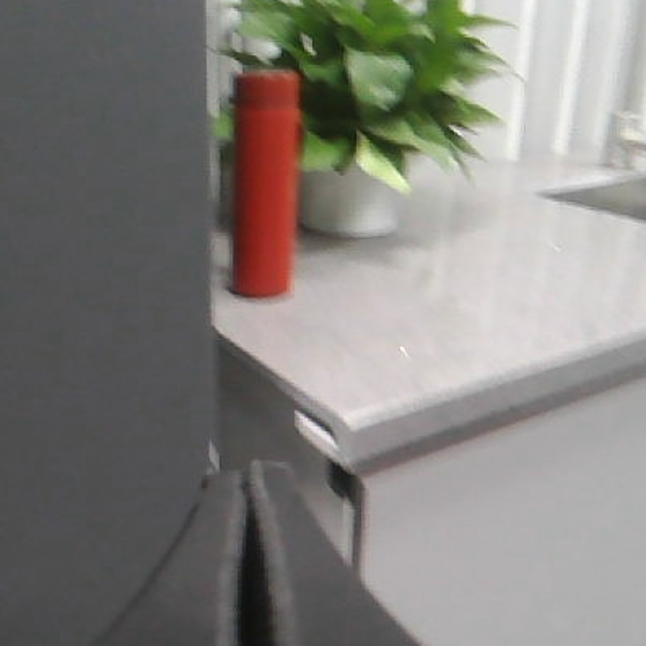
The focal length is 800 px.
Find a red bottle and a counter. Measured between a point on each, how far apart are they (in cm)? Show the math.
Red bottle: at (266, 179), depth ≈ 84.4 cm
Counter: at (488, 319), depth ≈ 83.9 cm
Difference across the image ≈ 27.5 cm
Depth difference = 84.4 − 83.9 = 0.5 cm
Total distance = √(difference across the image² + depth difference²) = √(27.5² + 0.5²) = 27.5 cm
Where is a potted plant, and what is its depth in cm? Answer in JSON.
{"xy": [365, 75], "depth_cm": 95.6}
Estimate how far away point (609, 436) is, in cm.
83.2
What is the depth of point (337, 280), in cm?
93.0
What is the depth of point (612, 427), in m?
0.83
